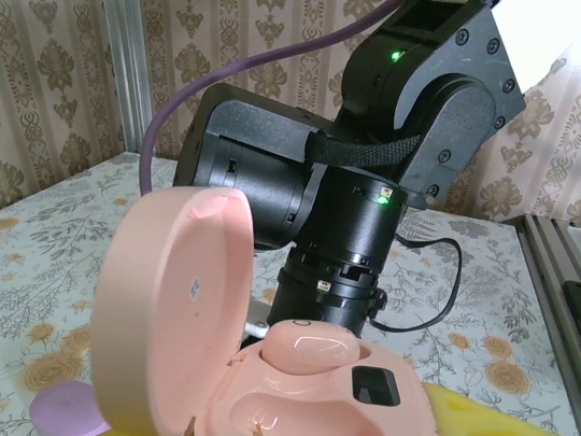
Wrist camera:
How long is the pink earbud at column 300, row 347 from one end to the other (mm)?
about 20 millimetres

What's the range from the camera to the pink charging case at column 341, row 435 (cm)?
about 6.8 centimetres

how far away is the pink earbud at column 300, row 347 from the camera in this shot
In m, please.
about 0.084 metres

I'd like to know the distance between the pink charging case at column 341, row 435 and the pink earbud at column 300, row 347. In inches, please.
about 0.8 inches

